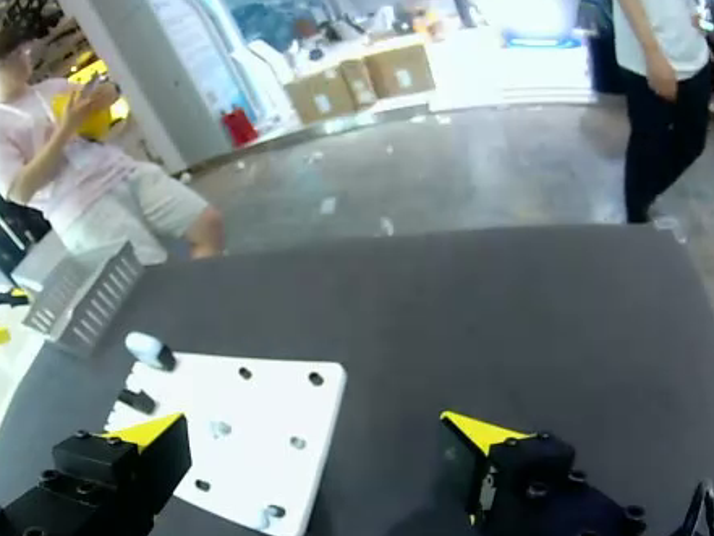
For my depth test, please say which of the spot at pixel 399,462 and the spot at pixel 342,177 is the farther object.

spot at pixel 342,177

For my depth test, please say which of the spot at pixel 549,316 and the spot at pixel 122,240 is the farther object.

spot at pixel 122,240

For my depth test, please say which of the spot at pixel 358,259 and the spot at pixel 530,86 is the farther object.

spot at pixel 530,86

camera to the spot at pixel 536,188 distance pls
I need it in centimetres. Number only.

151.5

